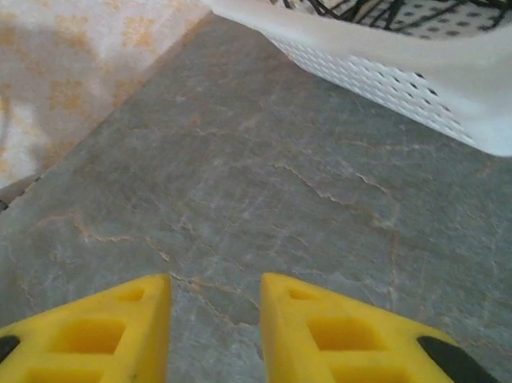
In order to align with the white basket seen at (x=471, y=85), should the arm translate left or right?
right
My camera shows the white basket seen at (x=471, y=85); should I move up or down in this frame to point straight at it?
up
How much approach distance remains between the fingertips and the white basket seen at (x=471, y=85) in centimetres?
7.3 centimetres
